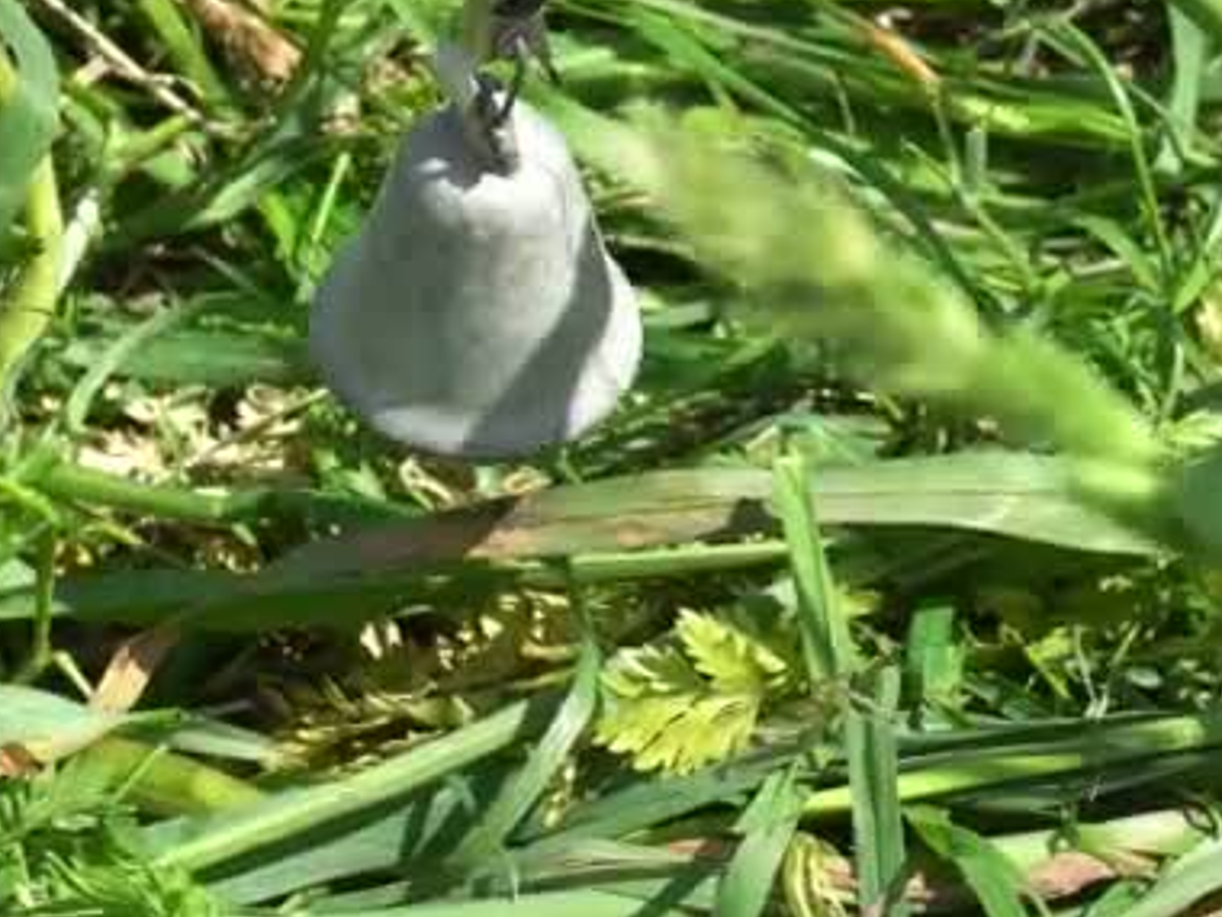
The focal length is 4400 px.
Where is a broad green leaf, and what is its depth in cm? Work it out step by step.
Pixel: (734, 509)
Edge pixels: (284, 561), (1152, 542)
Size in pixels = sqrt((1152 - 284)^2 + (561 - 542)^2) = 868 px
Physical size ≈ 15.6 cm
Distance = focal length * physical size / size in pixels = 4400 * 15.6 / 868 = 79.1 cm
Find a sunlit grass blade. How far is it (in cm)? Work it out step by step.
Pixel: (345, 793)
Edge pixels: (155, 863), (532, 722)
Size in pixels = sqrt((532 - 155)^2 + (863 - 722)^2) = 403 px
Physical size ≈ 7.0 cm
Distance = focal length * physical size / size in pixels = 4400 * 7.0 / 403 = 76.4 cm
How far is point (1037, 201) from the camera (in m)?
0.897
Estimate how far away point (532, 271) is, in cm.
73.3
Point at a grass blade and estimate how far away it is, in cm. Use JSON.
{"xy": [4, 139], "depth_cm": 81.5}
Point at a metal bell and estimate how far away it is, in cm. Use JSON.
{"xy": [483, 259], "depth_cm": 72.7}
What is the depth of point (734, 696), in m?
0.775
